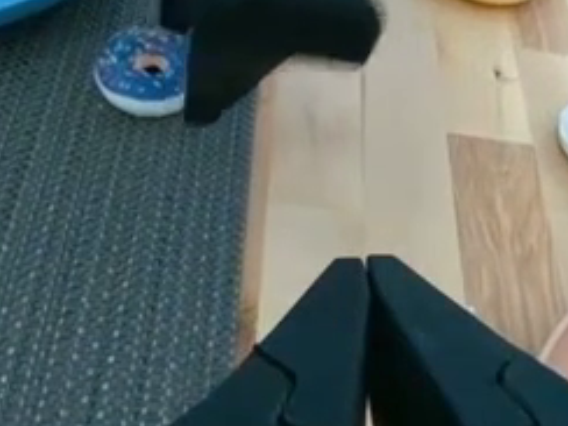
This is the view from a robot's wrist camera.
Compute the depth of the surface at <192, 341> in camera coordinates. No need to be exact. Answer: 29 centimetres.
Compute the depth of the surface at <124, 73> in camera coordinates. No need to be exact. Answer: 35 centimetres.
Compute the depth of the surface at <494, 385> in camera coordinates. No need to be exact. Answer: 7 centimetres.
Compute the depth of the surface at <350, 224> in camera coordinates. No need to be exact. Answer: 34 centimetres.
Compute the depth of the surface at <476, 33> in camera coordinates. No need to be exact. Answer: 43 centimetres.
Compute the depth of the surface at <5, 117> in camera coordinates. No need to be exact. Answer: 34 centimetres.
